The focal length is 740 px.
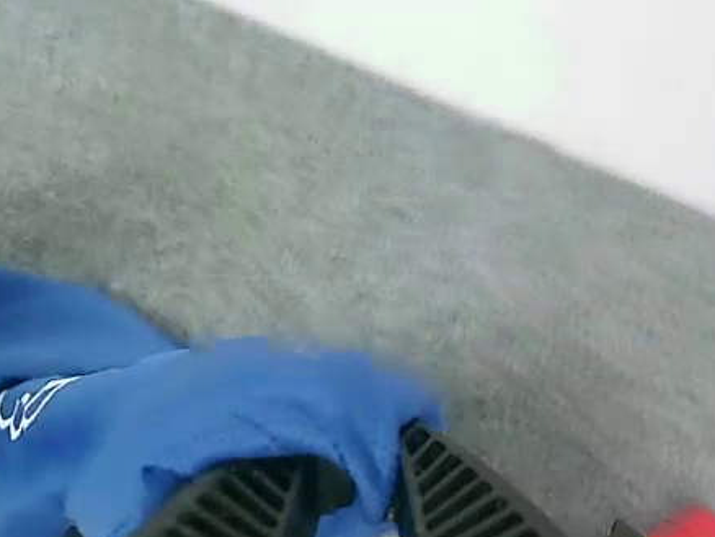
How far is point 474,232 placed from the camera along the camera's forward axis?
1.473 ft

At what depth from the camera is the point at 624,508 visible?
39.3 centimetres

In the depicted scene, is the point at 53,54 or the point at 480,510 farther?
the point at 53,54

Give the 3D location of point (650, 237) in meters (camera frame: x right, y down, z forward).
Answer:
(0.192, -0.020, 0.478)

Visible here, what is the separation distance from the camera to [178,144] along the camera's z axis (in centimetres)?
43.3

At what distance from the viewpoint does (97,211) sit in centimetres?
40.5

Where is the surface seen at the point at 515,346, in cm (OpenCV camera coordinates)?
(9.1, 4.5, 42.1)

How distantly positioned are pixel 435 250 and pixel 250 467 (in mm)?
333

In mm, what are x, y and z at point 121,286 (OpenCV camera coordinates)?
(-121, 9, 388)

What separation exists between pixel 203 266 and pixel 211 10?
179mm

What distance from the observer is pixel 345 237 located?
0.428 m

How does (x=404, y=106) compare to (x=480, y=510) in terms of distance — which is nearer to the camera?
(x=480, y=510)

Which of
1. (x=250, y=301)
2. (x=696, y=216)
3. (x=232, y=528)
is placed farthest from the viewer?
(x=696, y=216)

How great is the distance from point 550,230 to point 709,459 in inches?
6.42

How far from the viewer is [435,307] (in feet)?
1.381

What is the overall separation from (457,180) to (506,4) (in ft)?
0.345

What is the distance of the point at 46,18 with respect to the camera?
17.77 inches

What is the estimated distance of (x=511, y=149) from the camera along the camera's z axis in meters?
0.484

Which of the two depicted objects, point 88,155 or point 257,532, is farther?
point 88,155

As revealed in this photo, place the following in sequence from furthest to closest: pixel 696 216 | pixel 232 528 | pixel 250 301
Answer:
pixel 696 216
pixel 250 301
pixel 232 528

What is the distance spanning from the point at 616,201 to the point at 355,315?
0.660 feet

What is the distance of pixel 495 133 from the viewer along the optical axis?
486 mm

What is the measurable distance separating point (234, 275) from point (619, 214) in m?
0.253
